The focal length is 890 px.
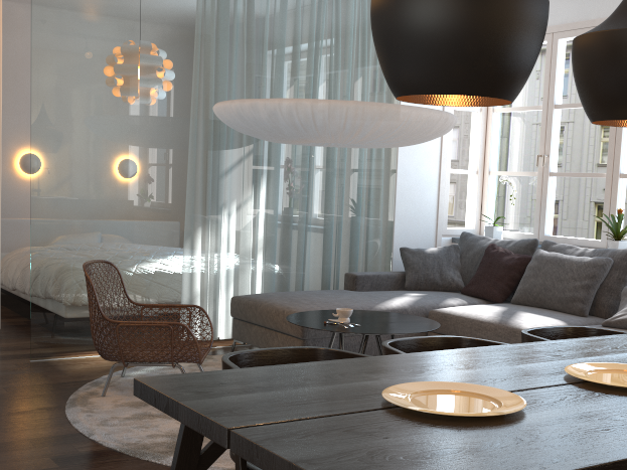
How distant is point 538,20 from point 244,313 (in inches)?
170

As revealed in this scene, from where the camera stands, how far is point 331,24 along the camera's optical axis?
6.77 m

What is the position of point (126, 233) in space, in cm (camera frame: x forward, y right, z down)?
(601, -124, 0)

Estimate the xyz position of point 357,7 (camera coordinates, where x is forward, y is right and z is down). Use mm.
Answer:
(6882, 341, -1721)

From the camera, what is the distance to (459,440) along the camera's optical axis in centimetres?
185

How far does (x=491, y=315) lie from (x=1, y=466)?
10.3 feet

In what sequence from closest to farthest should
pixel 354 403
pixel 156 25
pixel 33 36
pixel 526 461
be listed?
pixel 526 461 → pixel 354 403 → pixel 33 36 → pixel 156 25

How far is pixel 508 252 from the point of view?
646cm

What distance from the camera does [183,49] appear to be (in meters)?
6.15

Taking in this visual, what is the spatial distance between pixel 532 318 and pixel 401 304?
3.00ft

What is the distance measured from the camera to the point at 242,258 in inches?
256

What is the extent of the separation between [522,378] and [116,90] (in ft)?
13.5

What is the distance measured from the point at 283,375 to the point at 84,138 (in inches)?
150

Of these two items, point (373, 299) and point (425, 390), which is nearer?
point (425, 390)

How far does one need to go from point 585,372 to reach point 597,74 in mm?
857

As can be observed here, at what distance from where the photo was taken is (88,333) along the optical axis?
5915 millimetres

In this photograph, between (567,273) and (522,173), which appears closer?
(567,273)

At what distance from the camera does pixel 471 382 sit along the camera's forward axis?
241 cm

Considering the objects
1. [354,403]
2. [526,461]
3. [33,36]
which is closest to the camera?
[526,461]

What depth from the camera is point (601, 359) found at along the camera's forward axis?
9.30ft

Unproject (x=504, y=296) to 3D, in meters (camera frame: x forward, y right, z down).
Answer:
(6.24, 1.36, 0.44)

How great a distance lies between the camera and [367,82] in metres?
6.98

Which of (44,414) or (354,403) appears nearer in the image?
(354,403)
